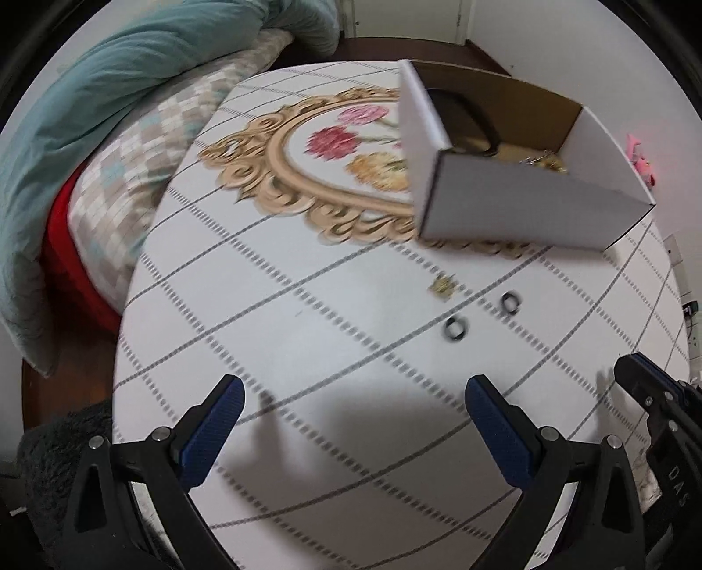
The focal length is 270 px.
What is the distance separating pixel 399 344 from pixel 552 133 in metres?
0.246

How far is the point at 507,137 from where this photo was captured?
0.603ft

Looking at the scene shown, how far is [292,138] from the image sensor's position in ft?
0.663

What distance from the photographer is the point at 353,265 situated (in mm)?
156

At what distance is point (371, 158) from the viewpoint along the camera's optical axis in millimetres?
187

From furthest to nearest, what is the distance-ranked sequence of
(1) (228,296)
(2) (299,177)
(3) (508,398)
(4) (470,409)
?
(2) (299,177)
(1) (228,296)
(3) (508,398)
(4) (470,409)

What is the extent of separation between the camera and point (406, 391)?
131 millimetres

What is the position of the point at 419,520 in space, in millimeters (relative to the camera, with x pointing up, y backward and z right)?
(-119, -105, 35)

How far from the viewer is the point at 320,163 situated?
0.187 m

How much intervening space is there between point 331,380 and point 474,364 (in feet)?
0.256

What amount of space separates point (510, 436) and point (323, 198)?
6.74 inches

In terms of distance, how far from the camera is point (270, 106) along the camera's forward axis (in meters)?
0.228

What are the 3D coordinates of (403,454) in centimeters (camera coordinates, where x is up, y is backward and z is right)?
(-8.0, -11.9, 2.6)

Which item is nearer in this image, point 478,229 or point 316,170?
point 478,229

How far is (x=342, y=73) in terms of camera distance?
249 millimetres

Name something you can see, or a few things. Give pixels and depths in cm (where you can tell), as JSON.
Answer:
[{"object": "open white cardboard box", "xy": [527, 211], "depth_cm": 12.3}, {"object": "teal blanket", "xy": [110, 110]}]

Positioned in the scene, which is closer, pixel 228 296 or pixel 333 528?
pixel 333 528

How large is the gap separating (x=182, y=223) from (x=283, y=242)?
0.317 ft
